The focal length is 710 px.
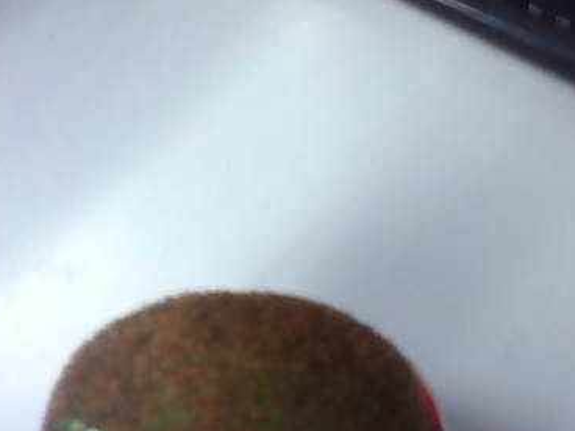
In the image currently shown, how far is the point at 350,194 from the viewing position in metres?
0.25

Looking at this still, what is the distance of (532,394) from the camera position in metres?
0.21

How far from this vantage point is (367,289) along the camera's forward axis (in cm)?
23.7

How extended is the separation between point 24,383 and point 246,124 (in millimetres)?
122

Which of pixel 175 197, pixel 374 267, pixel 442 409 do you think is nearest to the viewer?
pixel 442 409

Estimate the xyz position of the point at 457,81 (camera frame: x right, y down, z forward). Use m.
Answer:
(0.063, -0.049, 0.261)

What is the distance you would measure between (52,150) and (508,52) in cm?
18.2

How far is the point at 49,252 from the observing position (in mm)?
271

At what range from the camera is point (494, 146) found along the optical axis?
247mm

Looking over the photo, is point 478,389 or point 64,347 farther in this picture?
point 64,347

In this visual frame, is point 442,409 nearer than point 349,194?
Yes

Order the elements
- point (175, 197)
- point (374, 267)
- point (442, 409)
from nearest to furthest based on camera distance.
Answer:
point (442, 409) → point (374, 267) → point (175, 197)

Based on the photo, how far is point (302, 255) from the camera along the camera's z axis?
0.25 metres

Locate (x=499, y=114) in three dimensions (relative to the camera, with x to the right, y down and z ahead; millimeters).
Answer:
(76, -36, 252)

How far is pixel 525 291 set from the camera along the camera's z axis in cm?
22.5

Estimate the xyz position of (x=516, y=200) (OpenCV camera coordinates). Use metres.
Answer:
(0.077, -0.005, 0.237)

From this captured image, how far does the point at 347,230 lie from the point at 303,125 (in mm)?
47

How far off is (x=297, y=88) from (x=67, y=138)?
96 millimetres

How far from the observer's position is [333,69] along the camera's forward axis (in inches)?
10.86

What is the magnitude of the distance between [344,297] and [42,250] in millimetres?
117

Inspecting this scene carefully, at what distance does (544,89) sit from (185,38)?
0.15 metres

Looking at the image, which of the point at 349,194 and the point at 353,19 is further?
the point at 353,19

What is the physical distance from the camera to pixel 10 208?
284 mm
